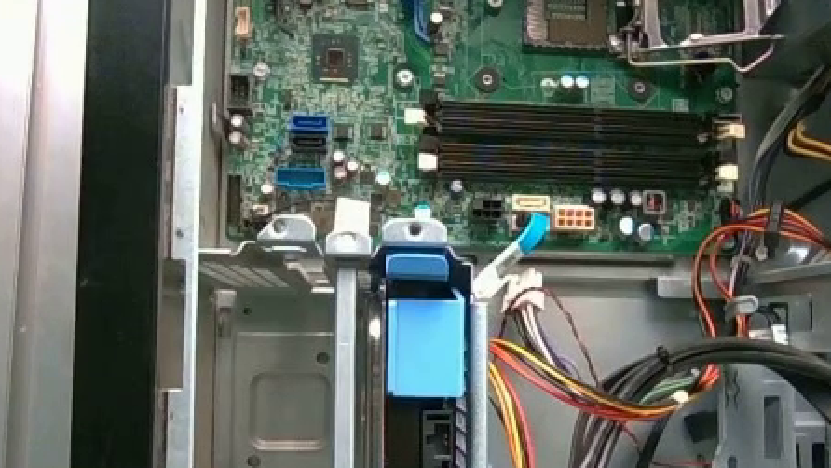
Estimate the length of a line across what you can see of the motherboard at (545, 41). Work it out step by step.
True size: about 23.5 cm
Opposite edges: (232, 29), (737, 49)
Size in the image = sqrt((737 - 232)^2 + (49 - 29)^2) = 505 px
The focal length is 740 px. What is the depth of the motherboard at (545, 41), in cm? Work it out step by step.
Distance from the camera = focal length * true size / size in the image = 740 * 23.5 / 505 = 34.4 cm
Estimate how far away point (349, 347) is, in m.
0.199
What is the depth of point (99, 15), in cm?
17.7
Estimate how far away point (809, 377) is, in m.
0.271
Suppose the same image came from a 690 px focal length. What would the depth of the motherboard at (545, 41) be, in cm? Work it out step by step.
Distance from the camera = focal length * true size / size in the image = 690 * 23.5 / 505 = 32.1 cm
